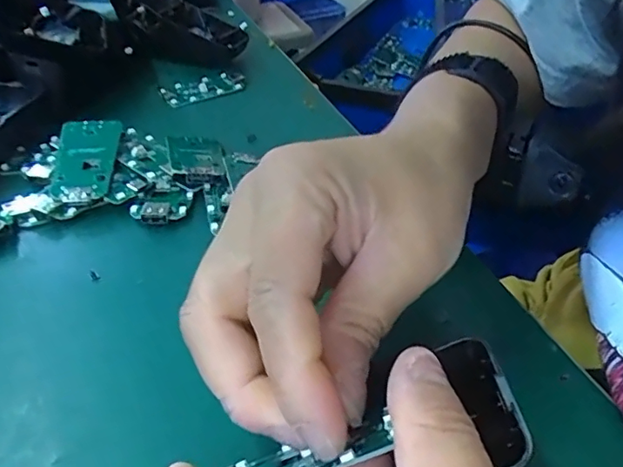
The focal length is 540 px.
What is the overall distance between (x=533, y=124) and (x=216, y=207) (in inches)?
6.59

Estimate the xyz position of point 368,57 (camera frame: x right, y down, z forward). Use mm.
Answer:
(93, -286, 879)

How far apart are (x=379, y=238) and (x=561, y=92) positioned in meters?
0.201

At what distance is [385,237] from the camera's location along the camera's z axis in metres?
0.160

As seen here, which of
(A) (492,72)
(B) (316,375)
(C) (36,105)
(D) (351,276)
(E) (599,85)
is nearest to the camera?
(B) (316,375)

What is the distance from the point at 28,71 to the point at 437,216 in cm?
30.4

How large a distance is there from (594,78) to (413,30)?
2.404 feet

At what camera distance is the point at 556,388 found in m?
0.199

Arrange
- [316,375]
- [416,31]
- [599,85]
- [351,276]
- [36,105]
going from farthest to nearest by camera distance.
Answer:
[416,31] > [36,105] > [599,85] > [351,276] > [316,375]

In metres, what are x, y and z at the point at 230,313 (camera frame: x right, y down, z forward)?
(-0.023, 0.022, 0.150)

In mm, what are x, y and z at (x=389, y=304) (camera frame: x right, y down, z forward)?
(23, 21, 159)

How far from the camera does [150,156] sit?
308 mm

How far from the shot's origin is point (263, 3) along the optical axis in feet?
4.568

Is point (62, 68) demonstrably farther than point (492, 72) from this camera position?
Yes

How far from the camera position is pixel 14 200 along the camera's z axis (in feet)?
0.911

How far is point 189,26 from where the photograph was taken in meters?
0.449

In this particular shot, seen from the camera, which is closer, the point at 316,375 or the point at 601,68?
the point at 316,375

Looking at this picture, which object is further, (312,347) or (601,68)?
(601,68)

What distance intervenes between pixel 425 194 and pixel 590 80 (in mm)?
181

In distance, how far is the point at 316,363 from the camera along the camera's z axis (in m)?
0.133

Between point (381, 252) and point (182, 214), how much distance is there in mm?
148

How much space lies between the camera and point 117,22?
405 mm

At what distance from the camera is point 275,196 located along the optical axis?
15.4 cm
